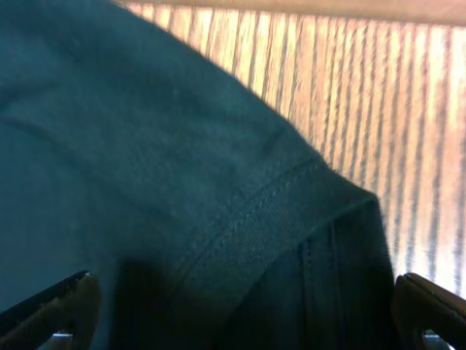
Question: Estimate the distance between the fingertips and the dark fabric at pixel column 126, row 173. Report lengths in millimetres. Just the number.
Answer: 61

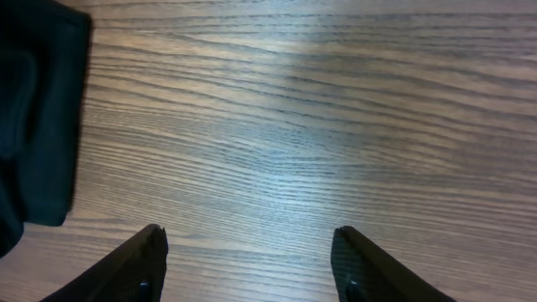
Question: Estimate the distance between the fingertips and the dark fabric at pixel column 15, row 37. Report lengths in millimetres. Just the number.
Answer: 226

